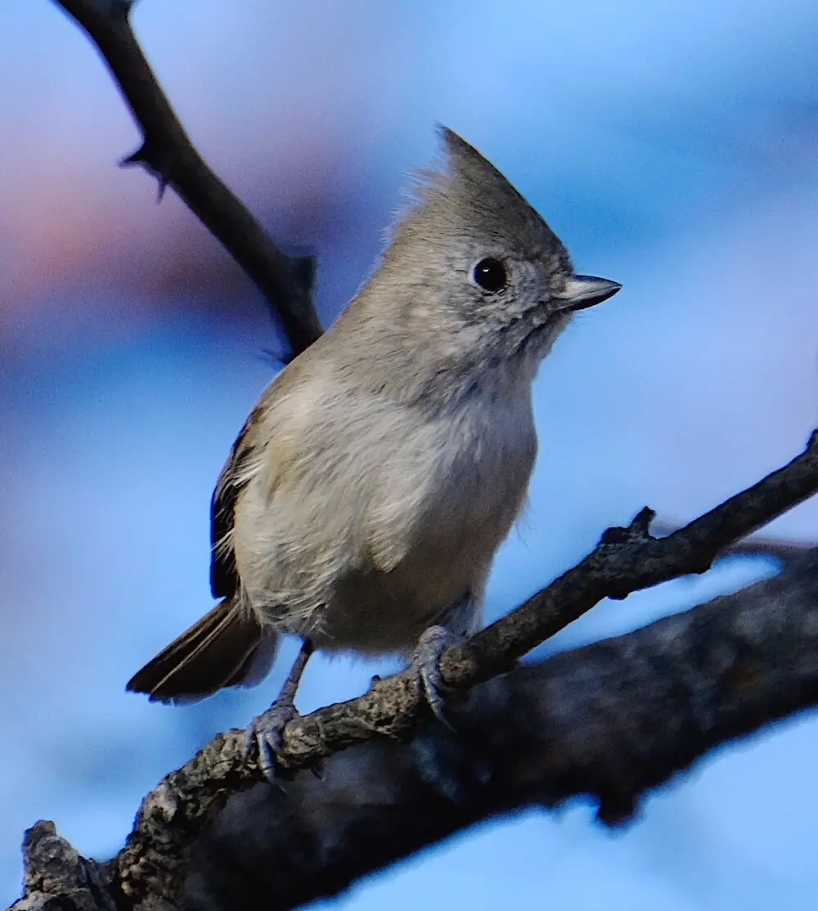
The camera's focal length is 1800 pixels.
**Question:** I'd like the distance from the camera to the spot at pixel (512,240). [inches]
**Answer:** 12.6 in.

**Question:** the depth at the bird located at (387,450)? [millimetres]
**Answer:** 295 mm.

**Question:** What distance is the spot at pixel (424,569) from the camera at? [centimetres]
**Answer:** 29.6 cm.

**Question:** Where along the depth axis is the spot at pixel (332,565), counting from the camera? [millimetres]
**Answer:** 298 mm.

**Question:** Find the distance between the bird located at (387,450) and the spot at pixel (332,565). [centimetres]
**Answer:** 2.1 cm.

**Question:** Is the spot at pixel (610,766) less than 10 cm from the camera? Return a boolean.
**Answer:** False

